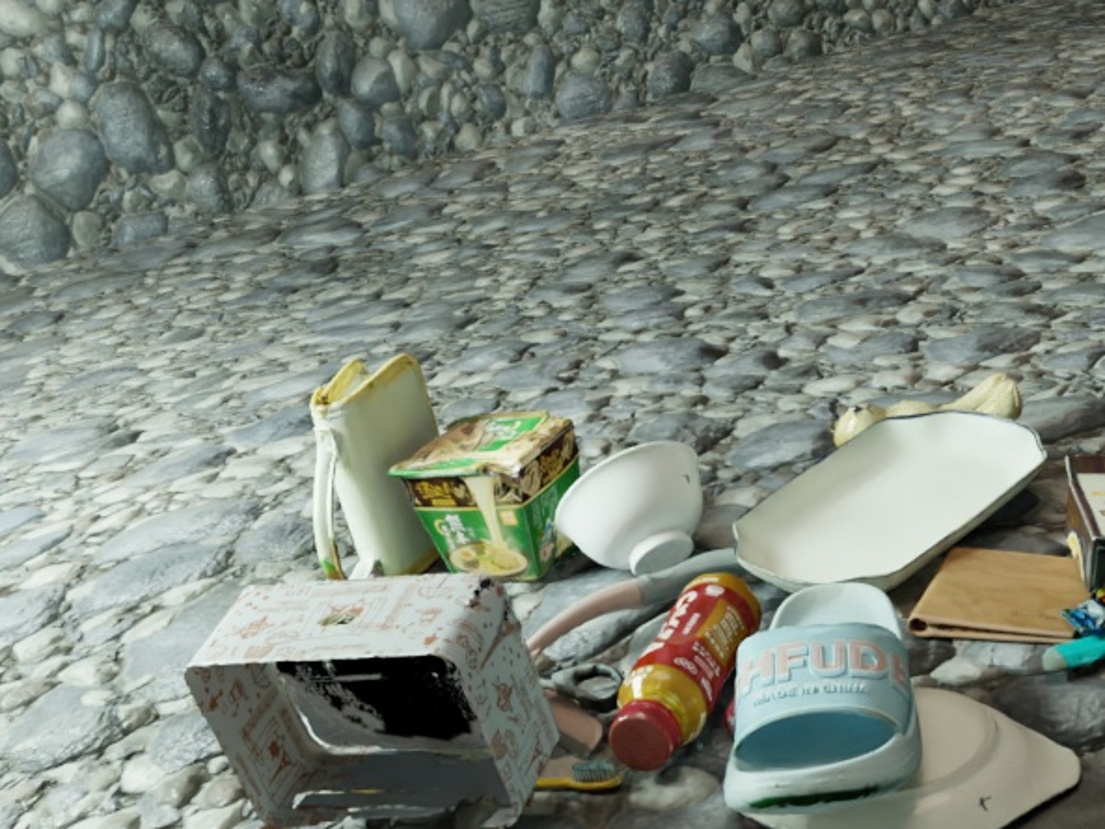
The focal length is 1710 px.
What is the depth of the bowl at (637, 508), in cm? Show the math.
Opposite edges: (555, 511), (703, 511)
True size: about 11.0 cm
Size in the image = 703 - 555 = 148 px
Distance from the camera = focal length * true size / size in the image = 1710 * 11.0 / 148 = 127.1 cm
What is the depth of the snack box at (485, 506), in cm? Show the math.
Opposite edges: (389, 473), (580, 473)
True size: about 14.8 cm
Size in the image = 580 - 389 = 191 px
Distance from the camera = focal length * true size / size in the image = 1710 * 14.8 / 191 = 132.5 cm
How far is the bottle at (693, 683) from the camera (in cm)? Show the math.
Opposite edges: (739, 576), (624, 766)
True size: about 14.0 cm
Size in the image = sqrt((739 - 624)^2 + (766 - 576)^2) = 222 px
Distance from the camera = focal length * true size / size in the image = 1710 * 14.0 / 222 = 107.8 cm
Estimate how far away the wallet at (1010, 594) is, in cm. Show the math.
Opposite edges: (926, 586), (1087, 598)
True size: about 10.8 cm
Size in the image = sqrt((1087 - 926)^2 + (598 - 586)^2) = 161 px
Distance from the camera = focal length * true size / size in the image = 1710 * 10.8 / 161 = 114.7 cm
